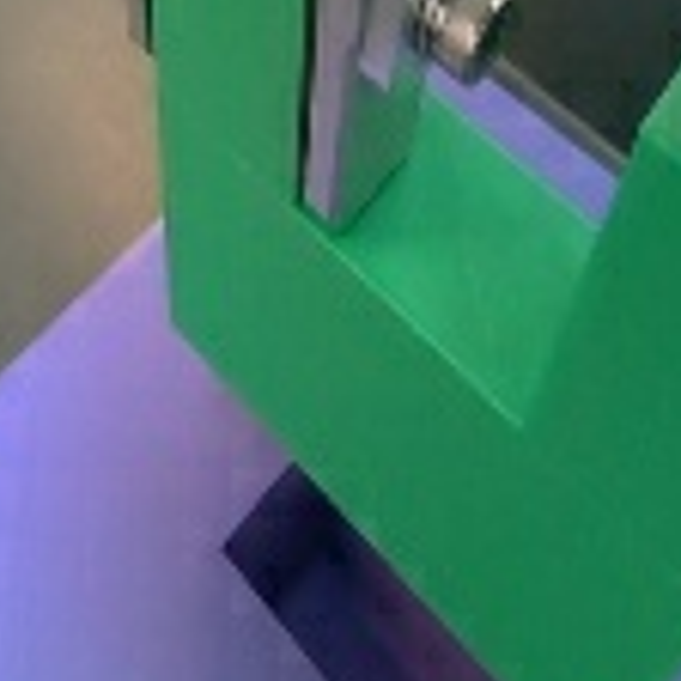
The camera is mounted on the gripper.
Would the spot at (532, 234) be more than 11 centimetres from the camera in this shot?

yes

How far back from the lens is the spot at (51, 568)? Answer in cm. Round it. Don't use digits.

twenty centimetres

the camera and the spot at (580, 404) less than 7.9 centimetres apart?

no

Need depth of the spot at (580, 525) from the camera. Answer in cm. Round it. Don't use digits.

fourteen centimetres

